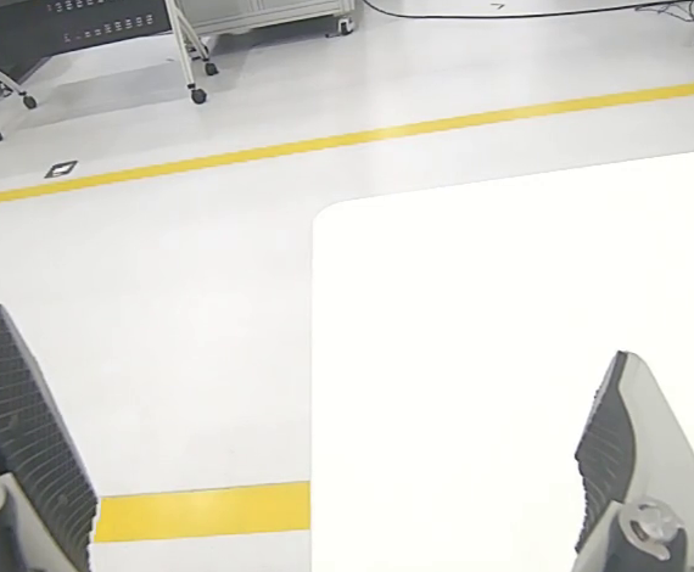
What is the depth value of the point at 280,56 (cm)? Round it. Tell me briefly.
The point at 280,56 is at a depth of 306 centimetres.
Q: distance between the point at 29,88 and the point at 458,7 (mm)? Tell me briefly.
The Euclidean distance from the point at 29,88 to the point at 458,7 measures 2496 millimetres.
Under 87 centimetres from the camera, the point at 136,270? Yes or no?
No
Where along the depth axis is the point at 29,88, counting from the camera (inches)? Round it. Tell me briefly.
From where the picture was taken, the point at 29,88 is about 134 inches away.
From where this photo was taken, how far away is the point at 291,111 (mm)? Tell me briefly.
Seen from the camera, the point at 291,111 lies at a depth of 2535 millimetres.
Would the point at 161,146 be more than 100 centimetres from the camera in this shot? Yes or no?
Yes
